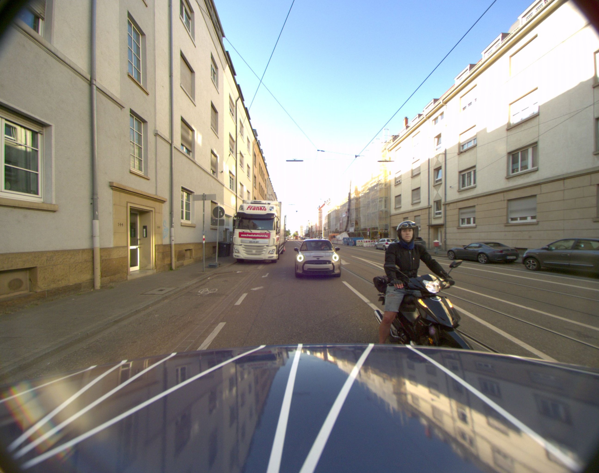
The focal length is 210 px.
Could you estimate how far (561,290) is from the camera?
6.42 m

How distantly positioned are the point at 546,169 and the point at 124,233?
823 inches

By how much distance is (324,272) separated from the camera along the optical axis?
714 cm

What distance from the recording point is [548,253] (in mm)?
9022

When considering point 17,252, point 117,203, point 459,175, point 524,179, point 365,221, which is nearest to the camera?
point 17,252

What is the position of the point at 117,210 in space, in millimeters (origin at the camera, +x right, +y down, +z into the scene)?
(-5551, -851, 6388)

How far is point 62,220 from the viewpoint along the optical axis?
485 centimetres

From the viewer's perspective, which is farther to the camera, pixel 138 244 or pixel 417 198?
pixel 417 198

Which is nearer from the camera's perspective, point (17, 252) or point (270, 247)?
point (17, 252)

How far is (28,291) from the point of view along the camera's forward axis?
425 cm

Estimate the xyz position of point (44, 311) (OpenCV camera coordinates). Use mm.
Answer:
(-5370, 1515, 4399)

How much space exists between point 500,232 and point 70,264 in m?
21.9

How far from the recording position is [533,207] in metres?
13.0

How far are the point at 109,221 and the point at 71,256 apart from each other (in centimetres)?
140

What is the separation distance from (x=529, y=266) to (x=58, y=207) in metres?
17.0

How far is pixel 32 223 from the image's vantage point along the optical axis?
4.30 m

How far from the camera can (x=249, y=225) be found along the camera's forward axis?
38.4 ft

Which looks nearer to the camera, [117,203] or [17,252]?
[17,252]

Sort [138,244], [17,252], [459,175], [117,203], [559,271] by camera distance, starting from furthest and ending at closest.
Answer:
[459,175], [559,271], [138,244], [117,203], [17,252]

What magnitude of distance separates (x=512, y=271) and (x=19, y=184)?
17737 mm

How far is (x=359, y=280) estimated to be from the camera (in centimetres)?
777

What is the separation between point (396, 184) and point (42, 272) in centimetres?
3227

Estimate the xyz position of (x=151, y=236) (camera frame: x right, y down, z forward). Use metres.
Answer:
(-5.60, -0.10, 7.92)
